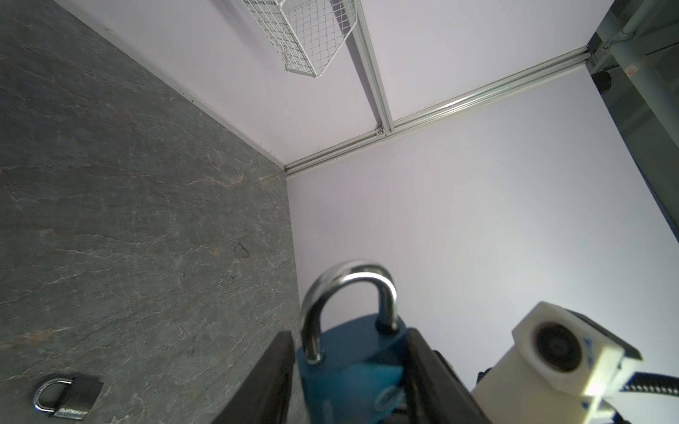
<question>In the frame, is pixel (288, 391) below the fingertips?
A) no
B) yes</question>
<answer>B)</answer>
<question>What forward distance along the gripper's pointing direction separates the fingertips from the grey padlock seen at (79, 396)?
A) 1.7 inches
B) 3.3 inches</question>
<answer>B)</answer>
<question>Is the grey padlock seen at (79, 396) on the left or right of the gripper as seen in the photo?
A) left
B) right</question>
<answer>A)</answer>
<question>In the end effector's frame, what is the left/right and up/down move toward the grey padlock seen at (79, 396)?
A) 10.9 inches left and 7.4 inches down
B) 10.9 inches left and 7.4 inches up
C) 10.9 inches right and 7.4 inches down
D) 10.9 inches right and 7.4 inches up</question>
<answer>A)</answer>
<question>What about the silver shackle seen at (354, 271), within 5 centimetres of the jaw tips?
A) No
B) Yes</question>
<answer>B)</answer>
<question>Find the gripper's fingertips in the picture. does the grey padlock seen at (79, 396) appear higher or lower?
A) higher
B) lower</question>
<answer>B)</answer>
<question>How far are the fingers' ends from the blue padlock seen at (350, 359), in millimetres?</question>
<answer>19 millimetres</answer>
